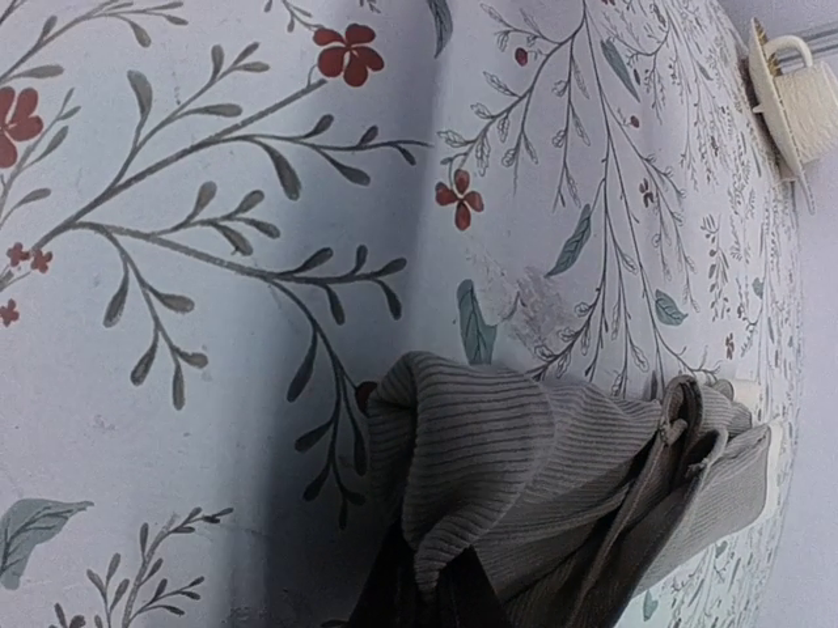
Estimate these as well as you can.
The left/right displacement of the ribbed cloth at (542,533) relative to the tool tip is 0.03 m to the right.
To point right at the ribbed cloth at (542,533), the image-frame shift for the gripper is down.
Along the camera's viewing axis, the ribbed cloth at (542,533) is 0.11 m out.
